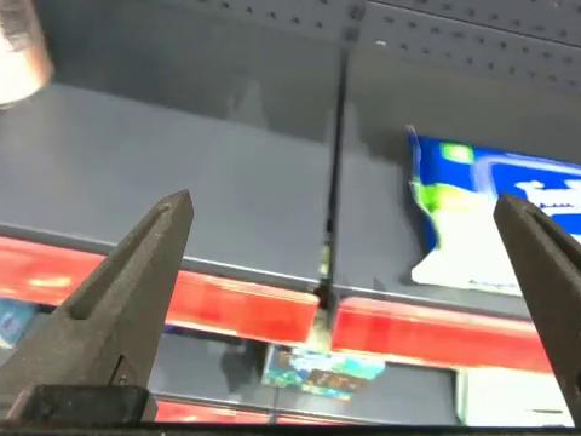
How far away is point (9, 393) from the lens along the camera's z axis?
0.216 ft

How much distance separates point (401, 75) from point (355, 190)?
18.2 cm

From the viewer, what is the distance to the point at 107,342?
0.076m

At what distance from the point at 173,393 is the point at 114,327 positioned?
1.893 feet

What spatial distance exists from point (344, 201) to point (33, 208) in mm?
205

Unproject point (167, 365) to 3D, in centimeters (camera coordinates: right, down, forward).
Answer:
(-18.1, 22.0, 61.2)

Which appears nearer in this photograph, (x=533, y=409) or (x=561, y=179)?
(x=561, y=179)

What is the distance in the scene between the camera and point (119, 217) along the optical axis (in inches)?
10.42

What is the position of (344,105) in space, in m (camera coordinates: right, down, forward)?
(0.051, -0.104, 0.370)

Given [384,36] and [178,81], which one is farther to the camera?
[384,36]

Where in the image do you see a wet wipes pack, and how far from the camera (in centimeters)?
[477,224], 24.9 centimeters

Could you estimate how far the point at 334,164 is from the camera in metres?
0.327

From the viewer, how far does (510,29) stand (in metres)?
0.401

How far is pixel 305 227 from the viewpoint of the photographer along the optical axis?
0.280 metres

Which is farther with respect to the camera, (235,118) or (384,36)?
(384,36)

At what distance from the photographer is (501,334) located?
25.8 cm

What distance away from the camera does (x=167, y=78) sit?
0.354 meters

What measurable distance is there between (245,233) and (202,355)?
42.1 centimetres
